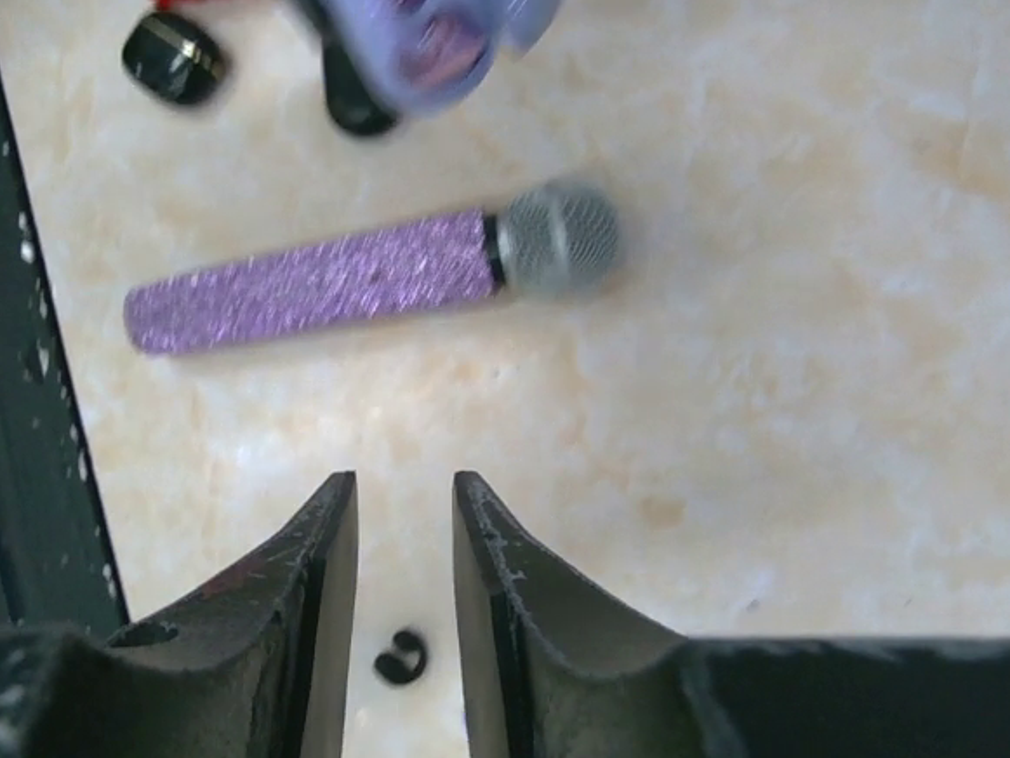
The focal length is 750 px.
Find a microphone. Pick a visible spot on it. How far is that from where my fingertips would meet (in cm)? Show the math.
Where the fingertips would meet: pixel (404, 488), depth ≈ 14.9 cm
Microphone: pixel (426, 265), depth ≈ 33.6 cm
Ahead = object depth - fingertip depth = 33.6 - 14.9 = 18.7 cm
Right of the fingertips ≈ 0.5 cm
Down from the fingertips ≈ -7.4 cm
Distance = √(ahead² + right² + down²) = √(18.7² + 0.5² + (-7.4)²) = 20.1 cm
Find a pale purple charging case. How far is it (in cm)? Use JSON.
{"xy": [421, 14], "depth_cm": 14.0}
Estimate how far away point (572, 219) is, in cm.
31.6
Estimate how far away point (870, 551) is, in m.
0.332
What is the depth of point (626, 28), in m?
0.367
